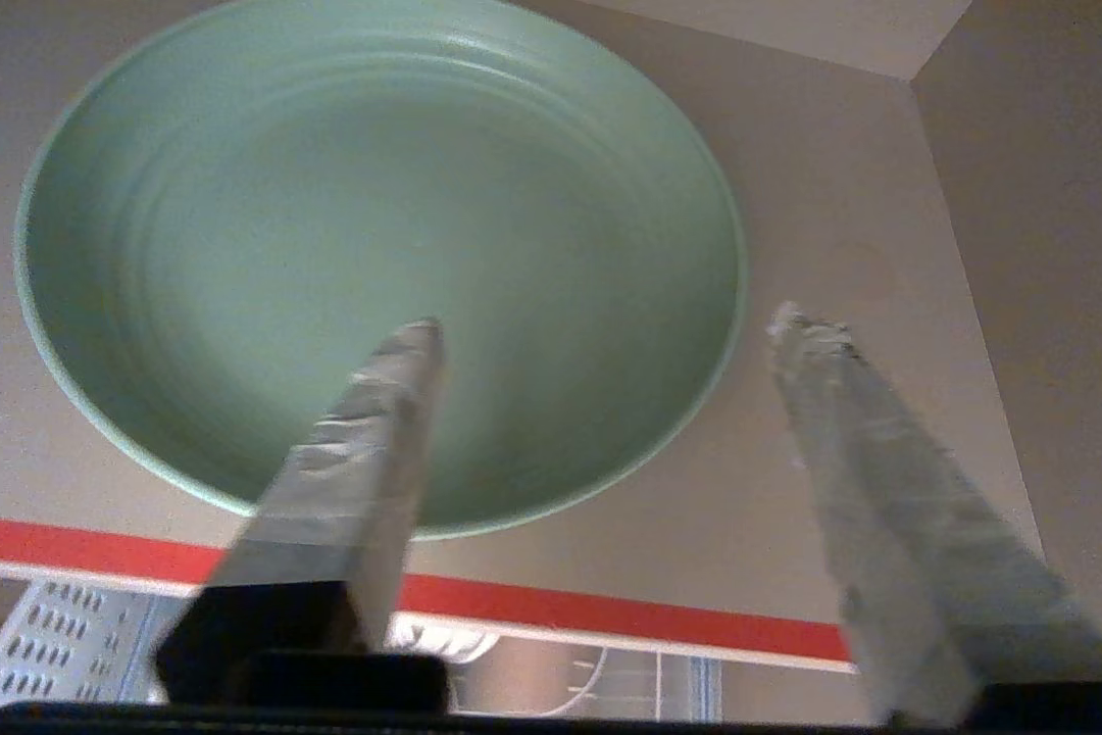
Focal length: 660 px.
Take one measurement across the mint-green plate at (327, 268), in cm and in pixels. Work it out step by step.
Physical size ≈ 19.6 cm
Edge pixels: (17, 268), (742, 268)
Size in the image = 742 − 17 = 725 px
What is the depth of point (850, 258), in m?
0.251
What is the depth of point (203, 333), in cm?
18.6
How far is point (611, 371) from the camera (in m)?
0.207
